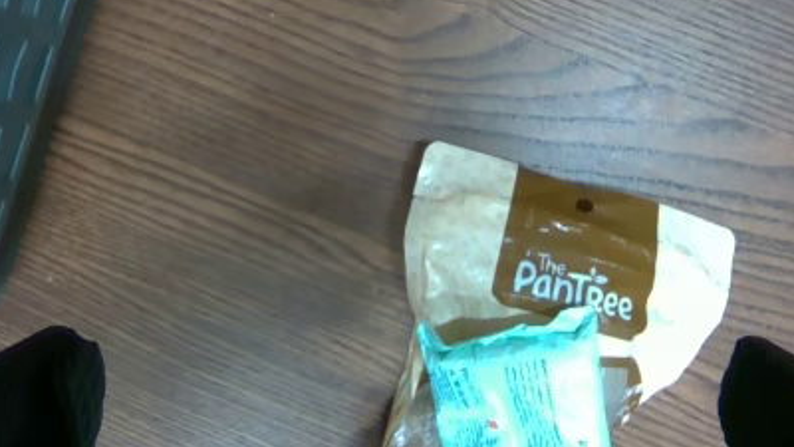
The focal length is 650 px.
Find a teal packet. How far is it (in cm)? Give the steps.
Location: (517, 388)
Edges: (437, 416), (603, 400)
Size in the image = √((603 - 437)² + (416 - 400)²) = 167 px
Physical size ≈ 7.4 cm
Depth = focal length × physical size / size in the image = 650 × 7.4 / 167 = 28.8 cm
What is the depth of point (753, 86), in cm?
31.3
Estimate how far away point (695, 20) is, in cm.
31.4
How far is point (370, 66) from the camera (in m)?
0.321
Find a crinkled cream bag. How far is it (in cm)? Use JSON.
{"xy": [530, 245], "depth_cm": 28.3}
